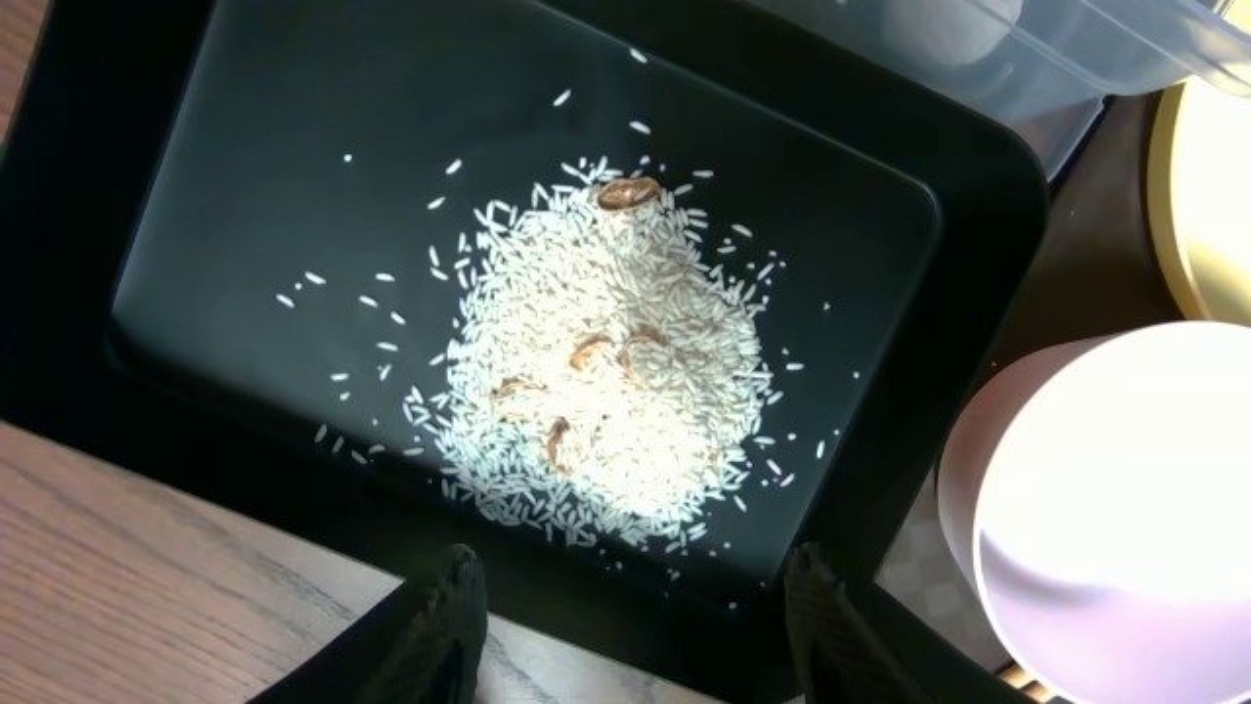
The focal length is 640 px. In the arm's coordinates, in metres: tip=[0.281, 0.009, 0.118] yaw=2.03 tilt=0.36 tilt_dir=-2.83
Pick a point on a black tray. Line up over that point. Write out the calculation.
Black tray: at (905, 184)
Going straight down, the gripper lands at: (608, 417)
Error right in the image ≈ 0.099 m
Error up in the image ≈ 0.079 m
Image right, in the arm's axes = (cos(yaw), sin(yaw)) = (cos(2.03), sin(2.03)) = (-0.443, 0.896)
Image up, in the arm's axes = (-sin(yaw), cos(yaw)) = (-0.896, -0.443)
Move = error right × image right + error up × image up = 0.099 × (-0.443, 0.896) + 0.079 × (-0.896, -0.443) = (-0.115, 0.054) m
Target = tip + move = (0.281, 0.009) + (-0.115, 0.054) = (0.166, 0.063) m
Length of the move = √((-0.115)² + 0.054²) = 0.127 m
Lined up already (within 0.02 m)? 0.127 ≥ 0.02, so no
